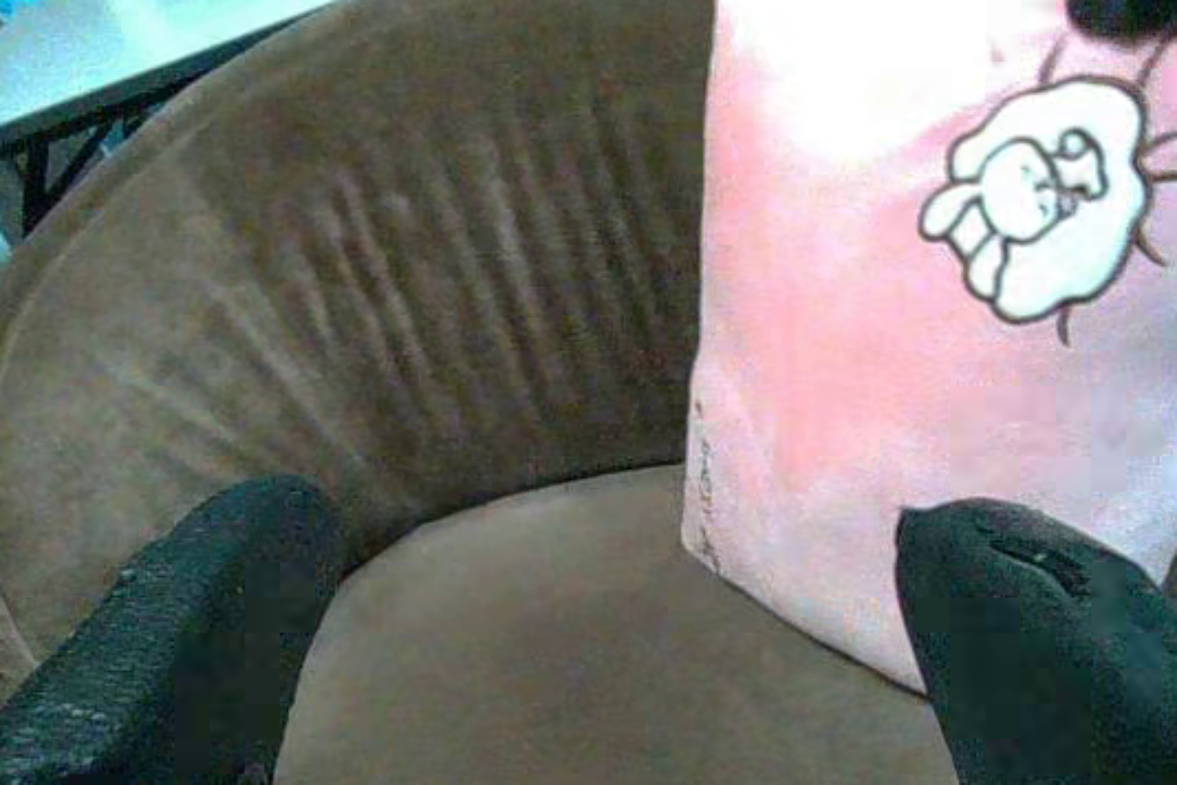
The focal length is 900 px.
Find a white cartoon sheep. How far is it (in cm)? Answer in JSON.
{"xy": [1039, 188], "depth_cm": 34.8}
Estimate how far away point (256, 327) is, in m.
0.651
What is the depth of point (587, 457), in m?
0.725
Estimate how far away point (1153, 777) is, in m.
0.064
